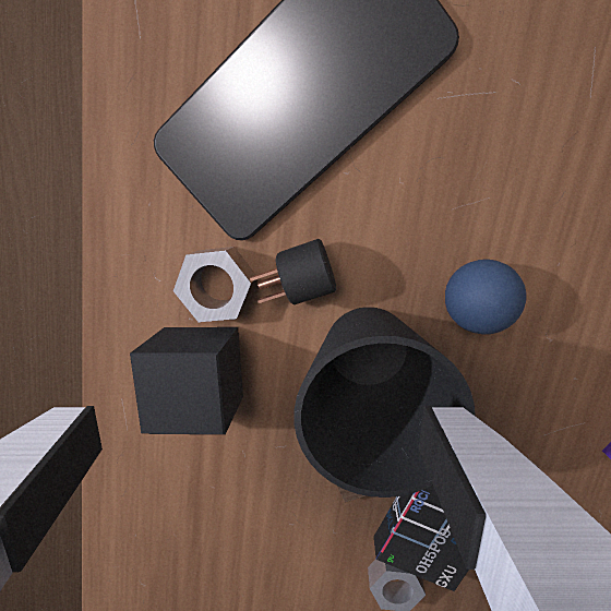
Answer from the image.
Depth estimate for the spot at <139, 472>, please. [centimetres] Approx. 29.0 centimetres
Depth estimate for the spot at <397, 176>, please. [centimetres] Approx. 23.0 centimetres
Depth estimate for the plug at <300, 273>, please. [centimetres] Approx. 21.0 centimetres
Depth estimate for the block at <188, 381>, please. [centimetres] Approx. 21.8 centimetres
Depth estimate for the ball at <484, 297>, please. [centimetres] Approx. 20.5 centimetres
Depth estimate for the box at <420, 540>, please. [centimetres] Approx. 26.3 centimetres
